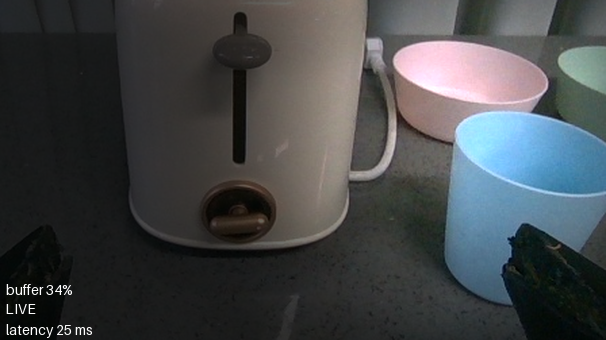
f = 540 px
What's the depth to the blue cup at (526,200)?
238mm

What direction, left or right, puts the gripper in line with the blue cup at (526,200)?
Right

